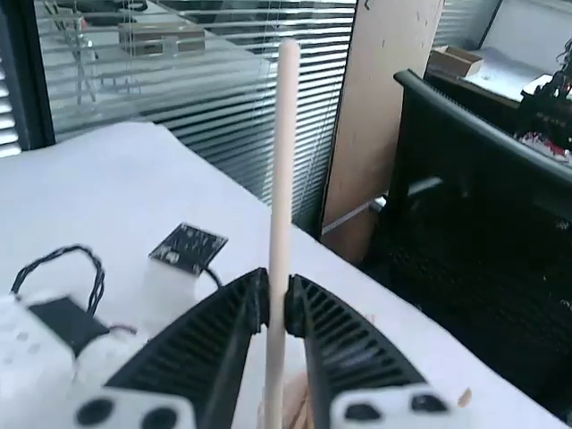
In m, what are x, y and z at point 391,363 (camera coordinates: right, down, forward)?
(0.022, 0.034, 0.092)

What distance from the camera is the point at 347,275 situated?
521mm

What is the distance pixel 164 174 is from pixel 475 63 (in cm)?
136.3

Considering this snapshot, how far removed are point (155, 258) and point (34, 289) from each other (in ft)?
0.789

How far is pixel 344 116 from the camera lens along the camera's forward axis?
3.814 ft

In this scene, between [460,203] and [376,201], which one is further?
[376,201]

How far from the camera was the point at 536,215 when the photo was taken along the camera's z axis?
533 mm

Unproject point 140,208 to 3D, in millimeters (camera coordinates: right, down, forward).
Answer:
(-207, -8, 542)

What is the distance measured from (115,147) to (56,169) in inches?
3.84

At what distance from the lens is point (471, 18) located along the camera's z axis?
1.713m

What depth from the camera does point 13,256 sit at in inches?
17.31

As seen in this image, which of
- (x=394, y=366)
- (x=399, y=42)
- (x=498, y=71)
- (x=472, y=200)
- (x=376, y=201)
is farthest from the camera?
(x=498, y=71)

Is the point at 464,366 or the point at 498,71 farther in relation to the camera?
the point at 498,71

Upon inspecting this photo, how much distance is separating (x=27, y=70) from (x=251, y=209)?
0.365m

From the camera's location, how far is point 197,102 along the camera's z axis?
0.869 metres

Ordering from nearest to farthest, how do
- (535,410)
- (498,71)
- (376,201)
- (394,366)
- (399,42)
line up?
(394,366)
(535,410)
(376,201)
(399,42)
(498,71)

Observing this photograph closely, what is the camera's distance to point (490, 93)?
1.441 meters

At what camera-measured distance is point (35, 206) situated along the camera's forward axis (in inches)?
19.93

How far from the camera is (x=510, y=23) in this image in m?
1.847

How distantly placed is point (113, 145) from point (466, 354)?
58.4cm

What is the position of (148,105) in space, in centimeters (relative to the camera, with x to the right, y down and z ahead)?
(-28.3, -21.3, 78.5)

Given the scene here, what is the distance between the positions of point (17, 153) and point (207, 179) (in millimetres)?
280

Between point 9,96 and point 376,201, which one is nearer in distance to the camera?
point 9,96
